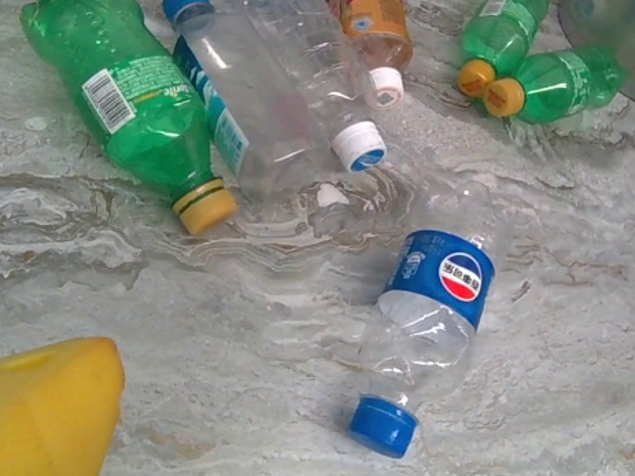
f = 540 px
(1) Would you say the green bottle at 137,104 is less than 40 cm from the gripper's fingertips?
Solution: yes
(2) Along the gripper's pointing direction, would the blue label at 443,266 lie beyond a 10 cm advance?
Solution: yes
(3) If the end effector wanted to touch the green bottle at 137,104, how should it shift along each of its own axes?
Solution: left by 12.9 cm, down by 2.0 cm, forward by 19.3 cm
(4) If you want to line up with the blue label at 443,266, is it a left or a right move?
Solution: right
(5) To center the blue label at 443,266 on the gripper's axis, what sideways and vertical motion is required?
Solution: right by 3.0 cm, down by 10.3 cm
